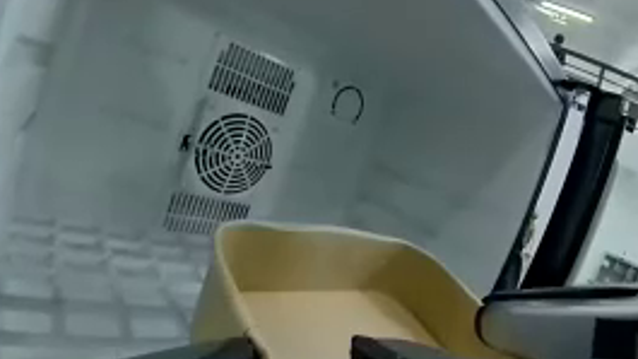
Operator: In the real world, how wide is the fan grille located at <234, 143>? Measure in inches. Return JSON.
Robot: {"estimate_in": 2.9}
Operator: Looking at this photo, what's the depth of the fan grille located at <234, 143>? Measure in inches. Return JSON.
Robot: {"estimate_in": 13.5}
